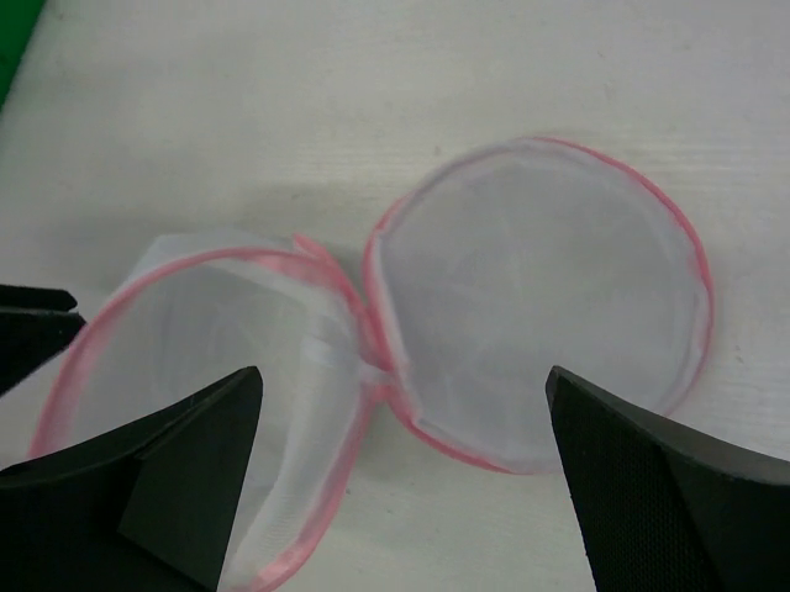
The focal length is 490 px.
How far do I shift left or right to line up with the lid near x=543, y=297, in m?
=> right: 0.072 m
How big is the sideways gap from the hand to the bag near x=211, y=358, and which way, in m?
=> left: 0.140 m
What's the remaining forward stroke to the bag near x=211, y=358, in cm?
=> 11.4 cm
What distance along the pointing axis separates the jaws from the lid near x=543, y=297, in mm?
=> 80 mm
